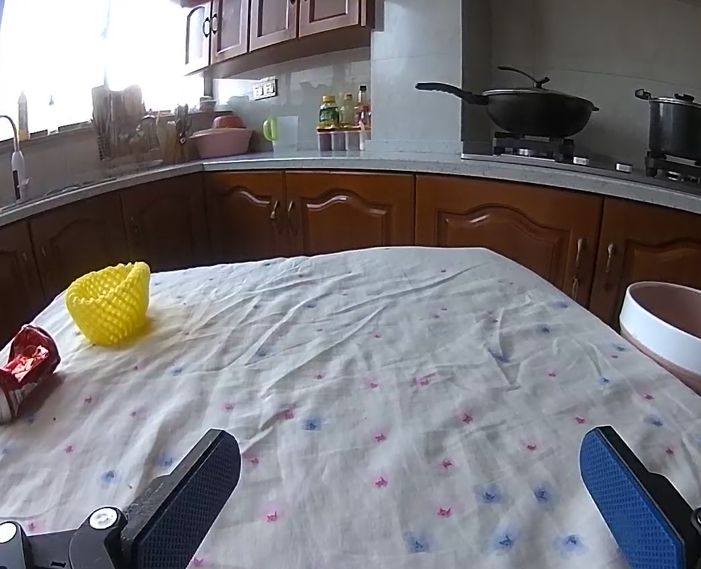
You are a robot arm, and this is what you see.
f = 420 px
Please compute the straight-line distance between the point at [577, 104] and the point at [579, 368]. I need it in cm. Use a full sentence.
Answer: The distance of the point at [577, 104] from the point at [579, 368] is about 94.0 cm.
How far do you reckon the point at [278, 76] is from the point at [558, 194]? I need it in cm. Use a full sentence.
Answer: distance from the point at [278, 76] to the point at [558, 194] is roughly 159.8 cm
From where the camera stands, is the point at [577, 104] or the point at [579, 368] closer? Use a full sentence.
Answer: Comparing the point at [577, 104] and the point at [579, 368], the smaller distance from the camera belongs to the point at [579, 368].
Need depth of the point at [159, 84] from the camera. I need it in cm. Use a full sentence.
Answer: The camera sees the point at [159, 84] at a depth of 187.9 cm.
